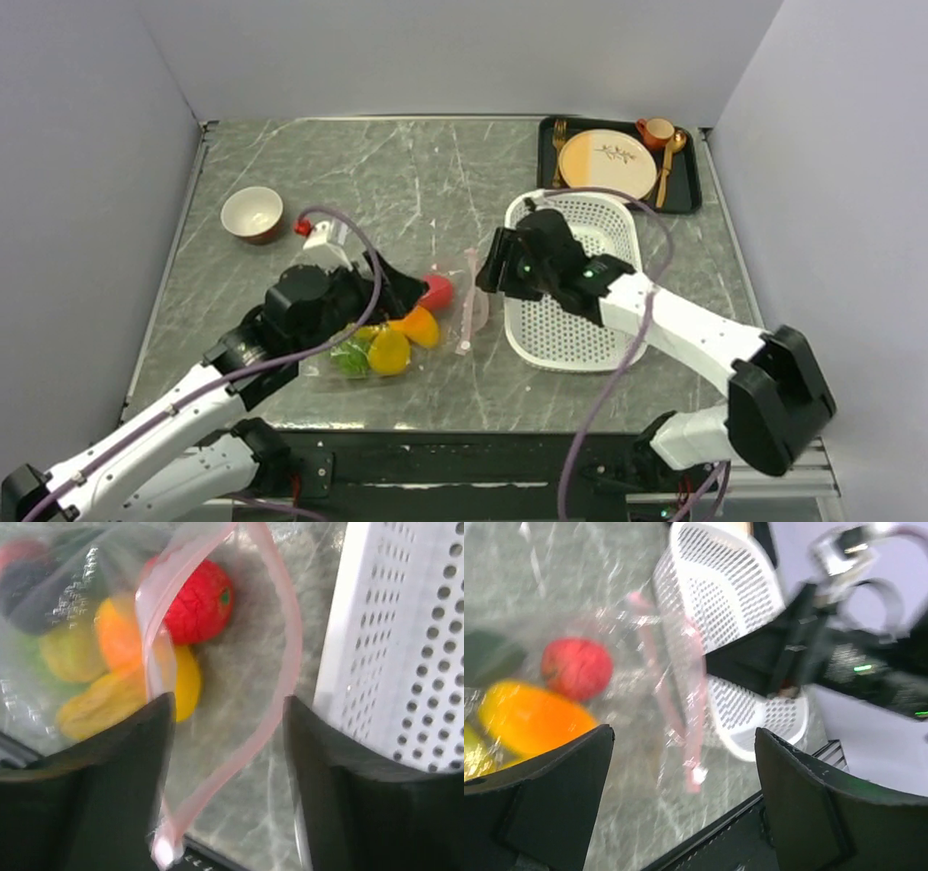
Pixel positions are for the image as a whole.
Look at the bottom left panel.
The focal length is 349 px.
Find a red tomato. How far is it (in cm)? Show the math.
Location: (199, 601)
Endpoints: (175, 644), (228, 574)
Span in the image = sqrt((228 - 175)**2 + (644 - 574)**2) = 88 px
Actual span ~ 6.2 cm
Depth = focal length * actual span / span in the image = 349 * 6.2 / 88 = 24.6 cm
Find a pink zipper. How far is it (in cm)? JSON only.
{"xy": [293, 639], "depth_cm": 25.6}
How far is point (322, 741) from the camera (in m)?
0.093
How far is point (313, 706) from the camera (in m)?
0.165
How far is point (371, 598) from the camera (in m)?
0.165
